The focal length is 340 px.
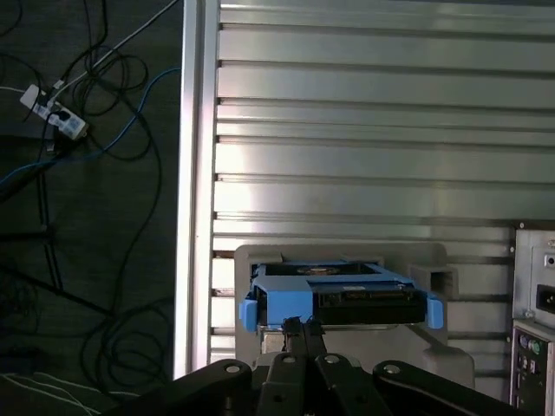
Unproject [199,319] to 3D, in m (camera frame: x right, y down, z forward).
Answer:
(-0.080, 0.110, 0.352)

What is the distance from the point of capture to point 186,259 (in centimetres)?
35.1

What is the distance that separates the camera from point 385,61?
359 millimetres

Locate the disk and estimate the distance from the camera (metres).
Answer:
[360,299], 0.201 metres

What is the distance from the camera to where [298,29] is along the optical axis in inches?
14.09

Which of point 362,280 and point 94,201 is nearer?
point 362,280

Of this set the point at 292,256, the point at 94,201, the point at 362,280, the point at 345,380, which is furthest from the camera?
the point at 94,201

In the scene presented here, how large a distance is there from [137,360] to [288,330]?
1219mm

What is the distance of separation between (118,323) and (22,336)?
32.6 centimetres

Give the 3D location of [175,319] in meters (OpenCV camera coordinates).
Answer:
(-0.105, 0.111, 0.353)

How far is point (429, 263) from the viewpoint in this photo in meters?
0.35

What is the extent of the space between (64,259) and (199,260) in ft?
3.40

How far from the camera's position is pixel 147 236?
1.17 metres

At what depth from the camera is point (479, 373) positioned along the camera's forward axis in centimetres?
35.6

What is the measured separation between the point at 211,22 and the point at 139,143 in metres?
0.91

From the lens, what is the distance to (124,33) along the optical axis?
1173 millimetres

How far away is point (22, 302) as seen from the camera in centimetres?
115.5

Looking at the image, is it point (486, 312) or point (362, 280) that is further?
point (486, 312)
